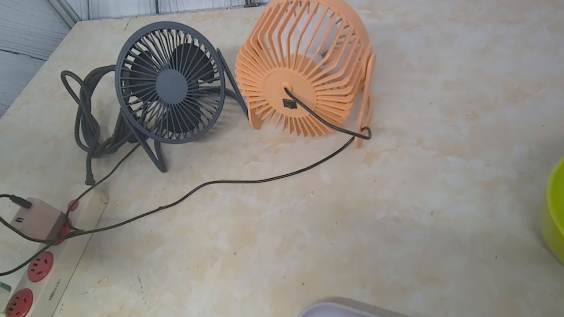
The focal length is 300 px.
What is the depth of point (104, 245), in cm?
38.4
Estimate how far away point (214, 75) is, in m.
0.37
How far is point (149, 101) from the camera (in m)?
0.37
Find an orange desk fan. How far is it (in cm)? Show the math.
Position in the image: (306, 52)
Edge pixels: (237, 58), (374, 65)
Size in pixels = √((374 - 237)² + (65 - 58)²) = 137 px
Real size ≈ 14.5 cm
Depth = focal length · real size / size in pixels = 300 · 14.5 / 137 = 31.8 cm
